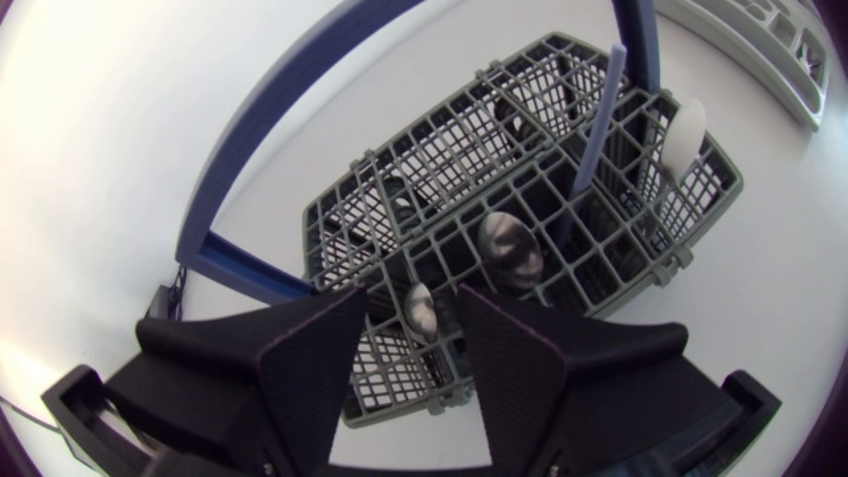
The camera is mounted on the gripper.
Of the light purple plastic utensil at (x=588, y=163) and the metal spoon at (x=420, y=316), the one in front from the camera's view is the light purple plastic utensil.
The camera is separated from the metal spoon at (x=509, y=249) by 10 cm.
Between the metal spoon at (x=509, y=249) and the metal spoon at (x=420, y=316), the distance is 5 cm.
